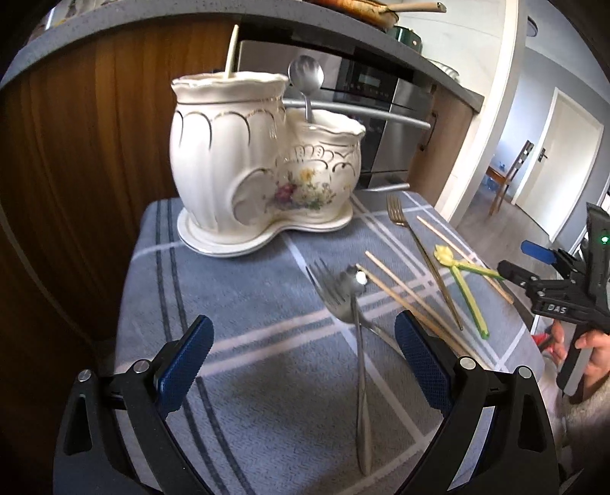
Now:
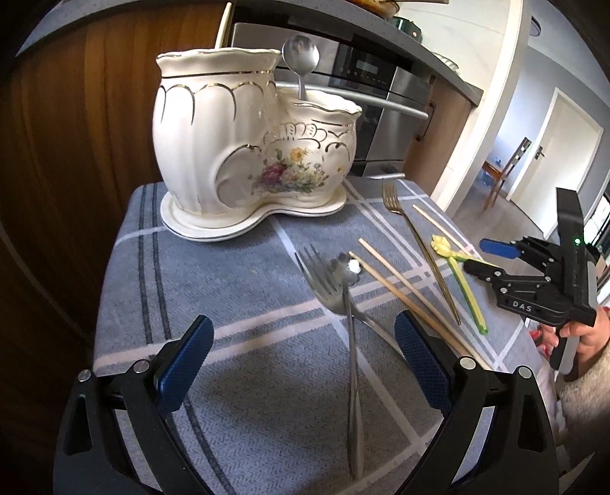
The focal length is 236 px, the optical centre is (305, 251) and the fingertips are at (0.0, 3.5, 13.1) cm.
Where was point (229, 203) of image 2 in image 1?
[244, 221]
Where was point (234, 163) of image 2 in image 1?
[249, 185]
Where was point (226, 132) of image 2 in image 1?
[241, 157]
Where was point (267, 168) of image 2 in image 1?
[279, 189]
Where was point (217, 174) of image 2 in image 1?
[233, 195]
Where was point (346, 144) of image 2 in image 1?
[352, 163]
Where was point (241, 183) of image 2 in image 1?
[255, 203]
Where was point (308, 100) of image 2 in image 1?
[315, 122]
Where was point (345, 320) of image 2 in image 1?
[354, 328]
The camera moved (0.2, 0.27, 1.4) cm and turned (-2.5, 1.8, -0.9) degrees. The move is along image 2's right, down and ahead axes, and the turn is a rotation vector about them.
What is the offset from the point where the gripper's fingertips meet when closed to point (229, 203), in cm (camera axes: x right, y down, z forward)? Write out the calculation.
In image 1: (244, 221)
Lens distortion: small
Without the rotation = (244, 221) rotated by (2.5, -1.8, 0.9) degrees = (236, 209)
Parallax in x = 236 − 229 = 7 px, too small to triangulate
Depth ≈ 15.9 cm
Right of the camera ≈ -5.4 cm
Down from the camera ≈ -3.4 cm
From the fingertips = (right, down, depth) − fingertips = (-5.4, -3.4, 15.9) − (0.0, 3.5, 13.1) = (-5.4, -6.9, 2.8) cm
Between the fingers? no
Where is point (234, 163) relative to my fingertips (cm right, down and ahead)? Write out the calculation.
In image 1: (249, 185)
Lens distortion: too large to triangulate
Depth ≈ 13.2 cm
Right of the camera ≈ -4.3 cm
Down from the camera ≈ -5.4 cm
From the fingertips = (right, down, depth) − fingertips = (-4.3, -5.4, 13.2) − (0.0, 3.5, 13.1) = (-4.3, -8.9, 0.1) cm
Between the fingers? no
